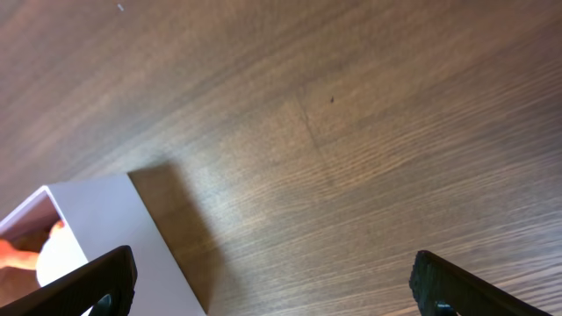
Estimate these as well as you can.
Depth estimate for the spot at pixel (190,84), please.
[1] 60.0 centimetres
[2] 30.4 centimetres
[2]
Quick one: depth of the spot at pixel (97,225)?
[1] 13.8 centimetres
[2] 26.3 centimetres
[2]
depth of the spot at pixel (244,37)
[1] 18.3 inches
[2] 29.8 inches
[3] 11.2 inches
[3]
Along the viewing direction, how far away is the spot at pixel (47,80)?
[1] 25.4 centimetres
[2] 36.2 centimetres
[2]
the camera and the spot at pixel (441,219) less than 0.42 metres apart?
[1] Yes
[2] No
[1]
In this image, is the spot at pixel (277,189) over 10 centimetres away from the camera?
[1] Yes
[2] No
[1]
